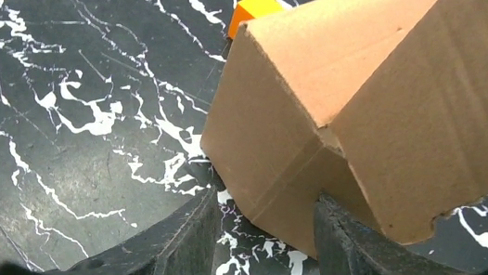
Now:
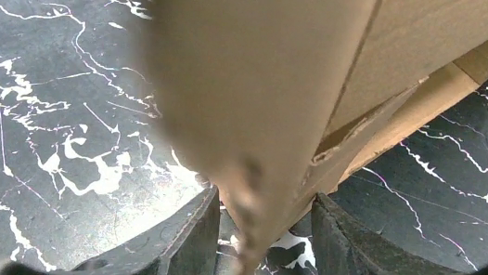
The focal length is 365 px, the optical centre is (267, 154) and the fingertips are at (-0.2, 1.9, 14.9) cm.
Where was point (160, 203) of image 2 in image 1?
[149, 150]
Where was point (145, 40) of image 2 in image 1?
[137, 2]
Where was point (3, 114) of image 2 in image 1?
out of view
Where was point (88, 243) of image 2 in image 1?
[84, 175]
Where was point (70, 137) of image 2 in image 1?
[66, 80]
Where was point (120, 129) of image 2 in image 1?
[113, 80]
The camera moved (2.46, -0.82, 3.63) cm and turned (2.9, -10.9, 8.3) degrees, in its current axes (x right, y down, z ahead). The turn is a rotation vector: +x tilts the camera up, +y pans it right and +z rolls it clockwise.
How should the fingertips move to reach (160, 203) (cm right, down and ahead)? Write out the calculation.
In image 1: (149, 150)
Lens distortion: small
Without the rotation = (149, 150) rotated by (-2.9, 10.9, -8.3) degrees = (224, 180)
Parallax in x = 224 - 160 = 64 px
Pixels from centre = 224 - 267 = -43 px
Depth = (focal length · move right - pixels from centre · move ahead) / parallax = (365 · 2.46 - (-43) · 3.63) / 64 = (897.9 - (-156.09)) / 64 = 1053.99 / 64 = 16.5 cm
Right of the camera = (x - centre x) · depth / focal length = (160 - 267) · 16.5 / 365 = -4.8 cm
Down from the camera = (y - centre y) · depth / focal length = (203 - 154) · 16.5 / 365 = 2.2 cm
From the fingertips = (right, down, depth) - fingertips = (-4.8, 2.2, 16.5) - (-0.2, 1.9, 14.9) = (-4.6, 0.3, 1.6) cm
Between the fingers? maybe
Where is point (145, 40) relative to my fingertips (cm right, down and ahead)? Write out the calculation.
In image 1: (137, 2)
Lens distortion: small
Without the rotation = (137, 2) rotated by (-2.9, 10.9, -8.3) degrees = (195, 44)
Parallax in x = 195 - 145 = 50 px
Pixels from centre = 195 - 267 = -72 px
Depth = (focal length · move right - pixels from centre · move ahead) / parallax = (365 · 2.46 - (-72) · 3.63) / 50 = (897.9 - (-261.36)) / 50 = 1159.26 / 50 = 23.2 cm
Right of the camera ≈ -7.9 cm
Down from the camera ≈ -7.3 cm
From the fingertips = (right, down, depth) - fingertips = (-7.9, -7.3, 23.2) - (-0.2, 1.9, 14.9) = (-7.7, -9.2, 8.3) cm
Between the fingers? no
